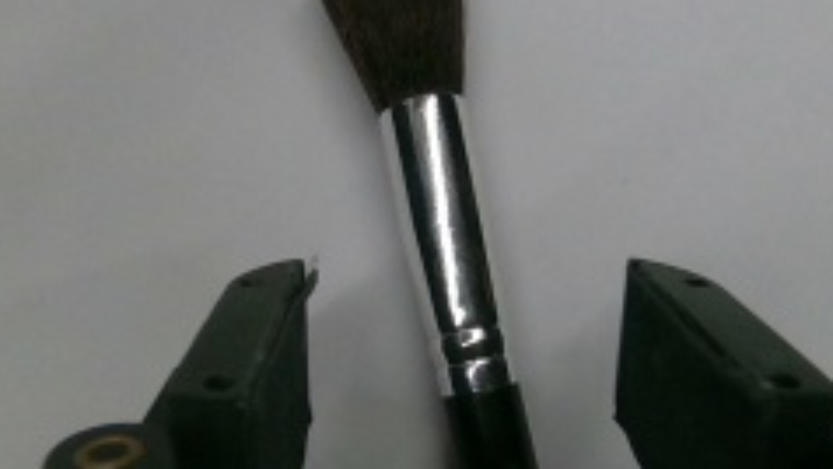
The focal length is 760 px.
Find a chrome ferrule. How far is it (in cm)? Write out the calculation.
Position in the image: (425, 124)
Opposite edges: (418, 96), (472, 388)
Size in the image = √((472 − 418)² + (388 − 96)²) = 297 px
True size ≈ 4.7 cm
Distance = focal length × true size / size in the image = 760 × 4.7 / 297 = 12.0 cm
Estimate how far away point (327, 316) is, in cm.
12.3
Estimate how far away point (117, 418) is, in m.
0.121
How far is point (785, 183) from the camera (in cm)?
12.7
